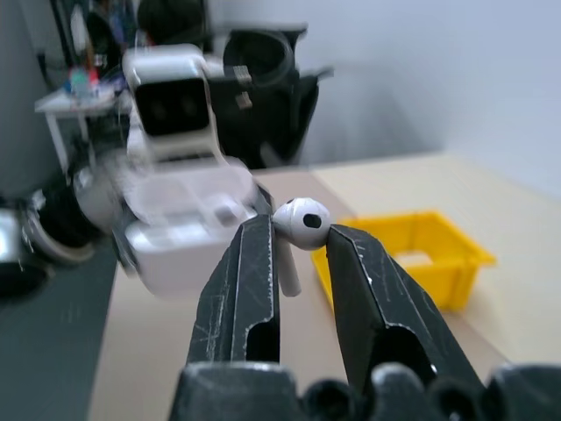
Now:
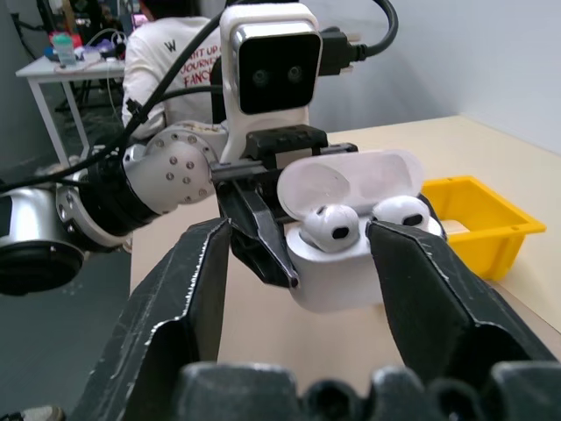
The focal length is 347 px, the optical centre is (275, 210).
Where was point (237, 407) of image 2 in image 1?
on the gripper
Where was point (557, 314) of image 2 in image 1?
[510, 347]
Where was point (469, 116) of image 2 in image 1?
[453, 153]
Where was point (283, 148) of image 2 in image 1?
hidden
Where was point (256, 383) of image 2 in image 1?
on the gripper
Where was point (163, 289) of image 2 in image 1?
on the gripper
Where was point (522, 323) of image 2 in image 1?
on the gripper
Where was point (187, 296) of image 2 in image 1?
on the gripper
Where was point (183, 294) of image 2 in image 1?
on the gripper
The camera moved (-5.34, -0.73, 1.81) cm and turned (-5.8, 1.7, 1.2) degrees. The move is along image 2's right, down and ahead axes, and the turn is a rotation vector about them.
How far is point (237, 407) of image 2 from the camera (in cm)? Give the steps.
Same point in image 1: it moves with the camera, so can't triangulate
Depth ≈ 5.1 cm
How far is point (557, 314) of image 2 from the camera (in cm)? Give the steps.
Same point in image 1: (510, 347)
Lens distortion: small
Without the rotation = (510, 347) rotated by (5.8, -1.7, -1.2) degrees = (490, 301)
Shift in x = 490 - 557 = -67 px
Pixels from centre = 490 - 275 = 215 px
Depth = (focal length · move right - pixels from centre · move ahead) / shift = (347 · (-5.34) - 215 · 1.81) / (-67) = (-1852.98 - 389.15) / (-67) = -2242.13 / (-67) = 33.5 cm
